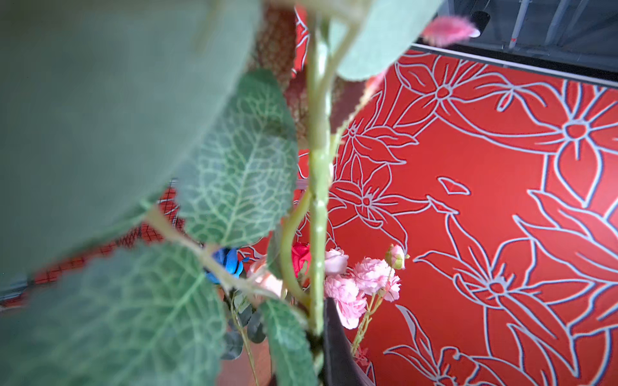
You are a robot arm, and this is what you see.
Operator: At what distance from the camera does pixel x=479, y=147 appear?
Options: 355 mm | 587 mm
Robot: 587 mm
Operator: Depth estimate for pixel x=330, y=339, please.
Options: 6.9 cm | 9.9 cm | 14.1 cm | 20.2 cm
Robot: 6.9 cm
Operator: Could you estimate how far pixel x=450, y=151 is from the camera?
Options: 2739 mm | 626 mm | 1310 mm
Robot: 626 mm
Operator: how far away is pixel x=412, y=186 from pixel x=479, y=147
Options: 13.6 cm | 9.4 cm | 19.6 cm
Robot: 19.6 cm
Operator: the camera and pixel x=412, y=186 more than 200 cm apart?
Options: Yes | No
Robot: No
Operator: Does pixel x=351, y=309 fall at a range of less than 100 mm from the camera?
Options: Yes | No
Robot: No
